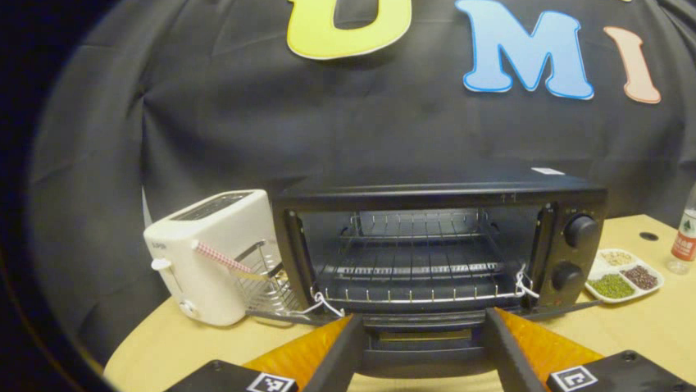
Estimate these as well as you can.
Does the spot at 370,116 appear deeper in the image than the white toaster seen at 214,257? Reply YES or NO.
YES
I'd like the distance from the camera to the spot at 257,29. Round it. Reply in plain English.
The z-distance from the camera to the spot at 257,29 is 55 centimeters.
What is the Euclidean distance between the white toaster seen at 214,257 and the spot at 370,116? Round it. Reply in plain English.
The white toaster seen at 214,257 and the spot at 370,116 sit about 44 centimeters from each other.
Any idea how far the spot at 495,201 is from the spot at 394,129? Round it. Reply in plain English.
Going straight from the spot at 495,201 to the spot at 394,129 covers 39 centimeters.
